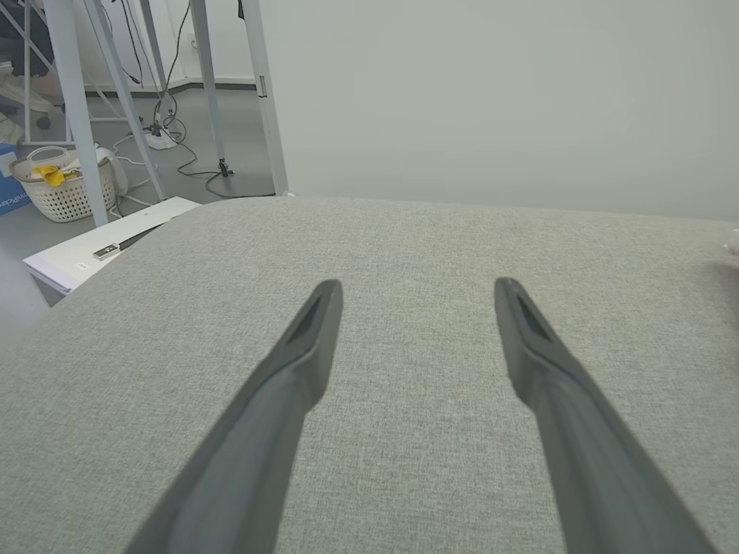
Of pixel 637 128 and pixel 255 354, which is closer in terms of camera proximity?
pixel 255 354

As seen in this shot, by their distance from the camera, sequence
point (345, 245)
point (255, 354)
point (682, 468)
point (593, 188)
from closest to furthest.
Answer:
point (682, 468) < point (255, 354) < point (345, 245) < point (593, 188)

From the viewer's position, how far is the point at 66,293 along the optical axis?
2.080 ft

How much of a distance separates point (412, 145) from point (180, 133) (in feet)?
5.323

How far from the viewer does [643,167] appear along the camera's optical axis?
0.535m

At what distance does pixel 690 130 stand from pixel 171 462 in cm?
69.5

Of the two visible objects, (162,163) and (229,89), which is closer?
(162,163)

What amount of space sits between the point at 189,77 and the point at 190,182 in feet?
5.280

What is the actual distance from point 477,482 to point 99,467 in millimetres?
183

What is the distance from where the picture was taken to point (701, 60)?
441 millimetres

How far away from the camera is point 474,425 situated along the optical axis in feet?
0.648

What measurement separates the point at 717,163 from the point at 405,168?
1.542 feet

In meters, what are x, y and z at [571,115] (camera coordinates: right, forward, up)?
(0.294, 0.524, 0.237)

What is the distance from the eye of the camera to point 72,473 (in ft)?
0.636

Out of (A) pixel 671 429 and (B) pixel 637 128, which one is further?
(B) pixel 637 128

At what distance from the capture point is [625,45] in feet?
1.501

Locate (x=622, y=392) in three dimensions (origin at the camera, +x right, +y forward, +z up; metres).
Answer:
(0.143, 0.204, -0.066)

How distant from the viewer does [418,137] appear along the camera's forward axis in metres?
0.603

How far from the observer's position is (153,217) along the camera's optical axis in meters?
0.809

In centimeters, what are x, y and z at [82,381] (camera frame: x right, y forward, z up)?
(-17.2, 24.1, -6.3)

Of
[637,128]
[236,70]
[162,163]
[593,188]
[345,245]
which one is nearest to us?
[345,245]

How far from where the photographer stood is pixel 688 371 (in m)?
0.212

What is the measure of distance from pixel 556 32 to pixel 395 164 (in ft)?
0.972
